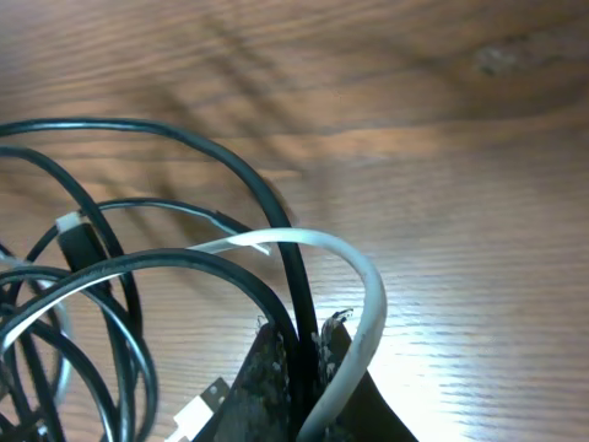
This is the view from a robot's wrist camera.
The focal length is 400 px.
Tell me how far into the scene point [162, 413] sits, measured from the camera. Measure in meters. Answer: 0.268 m
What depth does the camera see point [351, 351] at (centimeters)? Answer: 7.4 cm
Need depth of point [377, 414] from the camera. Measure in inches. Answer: 2.2 in
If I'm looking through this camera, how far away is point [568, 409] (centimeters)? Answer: 18.8 cm
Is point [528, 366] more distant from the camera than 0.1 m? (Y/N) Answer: Y
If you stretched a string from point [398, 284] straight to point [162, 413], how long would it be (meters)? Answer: 0.182 m
